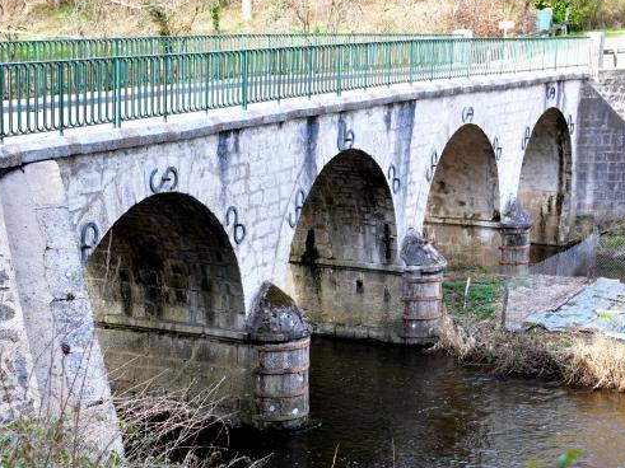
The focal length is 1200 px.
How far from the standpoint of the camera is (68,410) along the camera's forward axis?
9801 mm

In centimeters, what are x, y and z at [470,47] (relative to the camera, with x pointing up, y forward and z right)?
(374, 2402, 316)

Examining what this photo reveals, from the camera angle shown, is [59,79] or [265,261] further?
[265,261]

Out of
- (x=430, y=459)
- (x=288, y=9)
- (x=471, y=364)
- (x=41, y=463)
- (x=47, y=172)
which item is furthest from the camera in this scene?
(x=288, y=9)

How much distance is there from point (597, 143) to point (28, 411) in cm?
2439

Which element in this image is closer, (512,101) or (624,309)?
(624,309)

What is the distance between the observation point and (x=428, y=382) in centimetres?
1929

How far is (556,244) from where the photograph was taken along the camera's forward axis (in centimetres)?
3128

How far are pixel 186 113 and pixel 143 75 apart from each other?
3.66 ft

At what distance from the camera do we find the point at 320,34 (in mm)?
26394

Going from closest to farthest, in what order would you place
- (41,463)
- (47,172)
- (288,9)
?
(41,463)
(47,172)
(288,9)

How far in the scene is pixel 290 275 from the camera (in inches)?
859

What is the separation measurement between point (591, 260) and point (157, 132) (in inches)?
654

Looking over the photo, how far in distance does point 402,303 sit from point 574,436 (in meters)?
5.20

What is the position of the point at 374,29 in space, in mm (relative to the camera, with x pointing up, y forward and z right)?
(7408, 43496, 2261)

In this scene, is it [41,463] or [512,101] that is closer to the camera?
[41,463]

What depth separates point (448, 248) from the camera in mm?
27450

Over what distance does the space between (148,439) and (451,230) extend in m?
18.4

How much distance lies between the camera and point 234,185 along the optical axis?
15.7 meters

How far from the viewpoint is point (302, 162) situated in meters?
17.4

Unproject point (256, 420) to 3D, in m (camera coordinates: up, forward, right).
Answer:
(-2.57, 16.61, -0.77)

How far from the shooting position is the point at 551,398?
18.4 metres

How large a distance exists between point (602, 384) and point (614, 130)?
14164 mm
